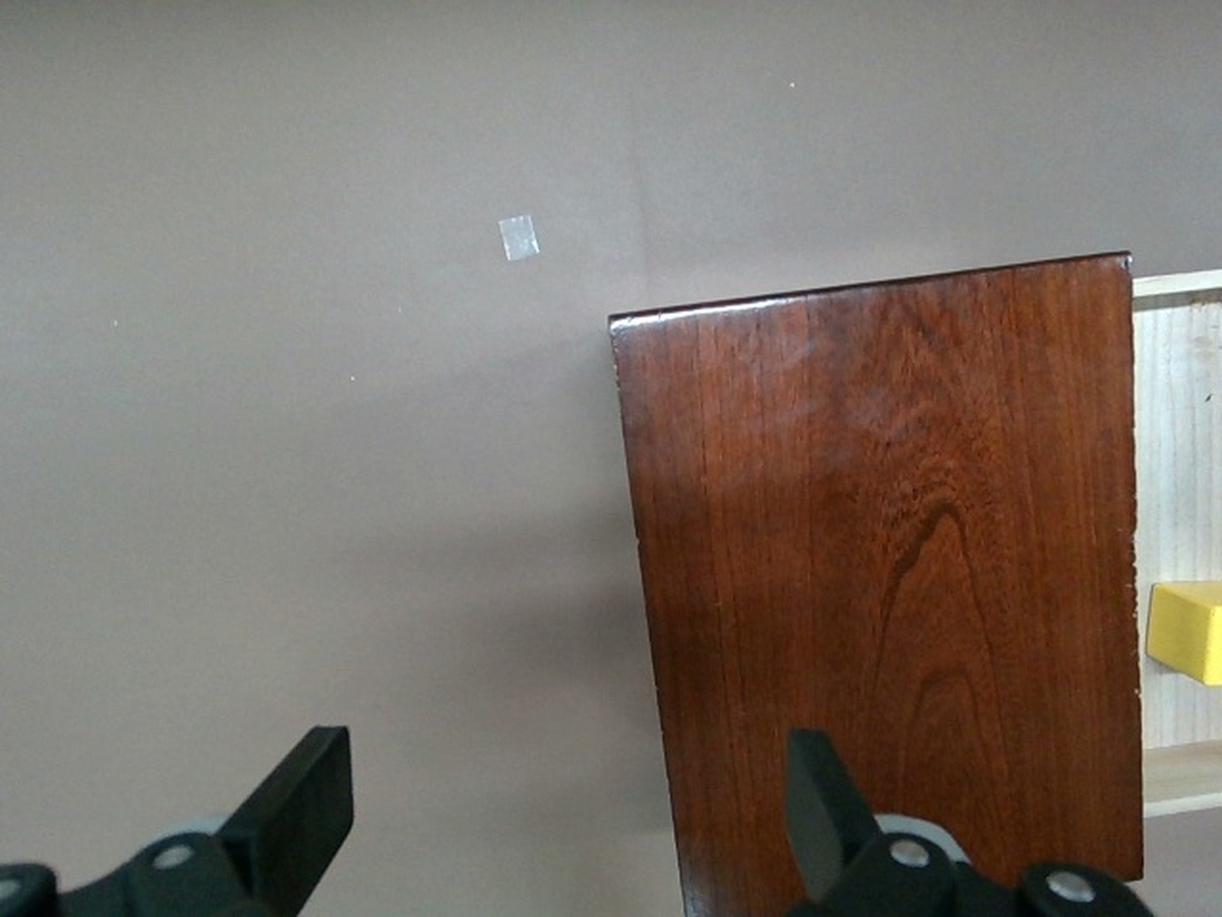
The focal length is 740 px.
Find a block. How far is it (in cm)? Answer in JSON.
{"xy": [1188, 631], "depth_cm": 45.6}
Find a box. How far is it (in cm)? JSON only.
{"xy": [896, 574], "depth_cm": 37.9}
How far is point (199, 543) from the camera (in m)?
0.586
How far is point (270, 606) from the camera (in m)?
0.594
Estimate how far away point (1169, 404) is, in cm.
46.1
